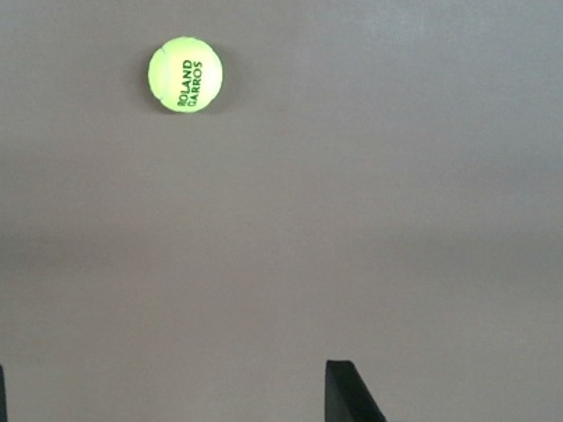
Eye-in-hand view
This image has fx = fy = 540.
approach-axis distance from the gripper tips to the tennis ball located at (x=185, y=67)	32.5 cm
